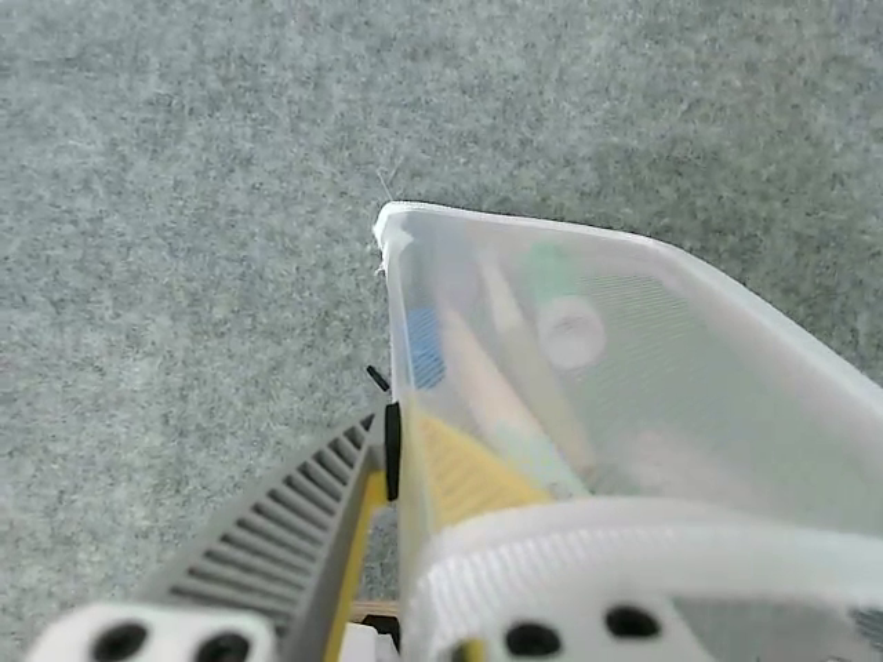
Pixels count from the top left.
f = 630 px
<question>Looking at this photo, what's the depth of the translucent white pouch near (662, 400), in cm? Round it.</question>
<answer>20 cm</answer>
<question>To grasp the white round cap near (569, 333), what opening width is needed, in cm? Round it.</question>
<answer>2 cm</answer>
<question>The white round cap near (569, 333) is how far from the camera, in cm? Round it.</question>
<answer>20 cm</answer>
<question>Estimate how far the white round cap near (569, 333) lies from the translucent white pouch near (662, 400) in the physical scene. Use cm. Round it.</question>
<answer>4 cm</answer>
